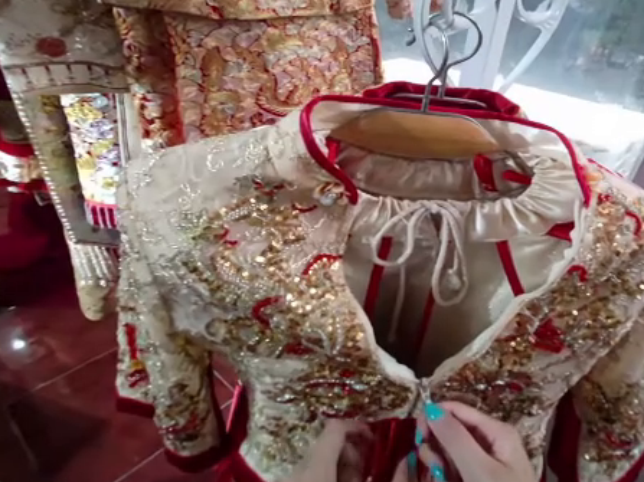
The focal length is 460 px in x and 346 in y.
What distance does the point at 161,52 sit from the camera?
0.48 m

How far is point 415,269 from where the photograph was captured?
1.320 feet

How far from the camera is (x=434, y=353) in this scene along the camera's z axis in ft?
1.51

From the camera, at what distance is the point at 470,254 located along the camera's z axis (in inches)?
14.88

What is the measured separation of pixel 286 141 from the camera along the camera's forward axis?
0.30 metres

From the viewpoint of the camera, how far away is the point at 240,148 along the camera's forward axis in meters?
0.32

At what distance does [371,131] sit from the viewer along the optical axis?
320 millimetres

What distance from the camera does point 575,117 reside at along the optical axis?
114.9 centimetres
